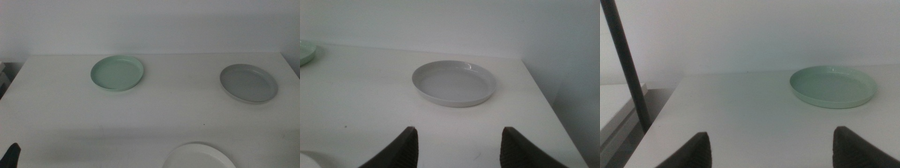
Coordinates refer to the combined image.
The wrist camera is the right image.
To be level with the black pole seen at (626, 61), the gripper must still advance 26.7cm.
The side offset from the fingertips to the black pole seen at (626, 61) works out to 22.6cm to the left.
